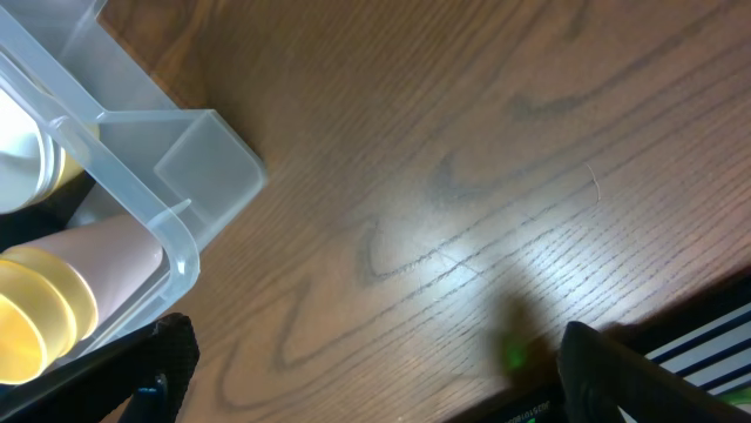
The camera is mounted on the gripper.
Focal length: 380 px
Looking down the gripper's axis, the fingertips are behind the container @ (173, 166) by 8.6 inches.
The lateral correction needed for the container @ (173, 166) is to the left.
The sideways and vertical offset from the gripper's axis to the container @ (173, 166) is 6.3 inches to the left and 0.9 inches down.
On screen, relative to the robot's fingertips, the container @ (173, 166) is higher.
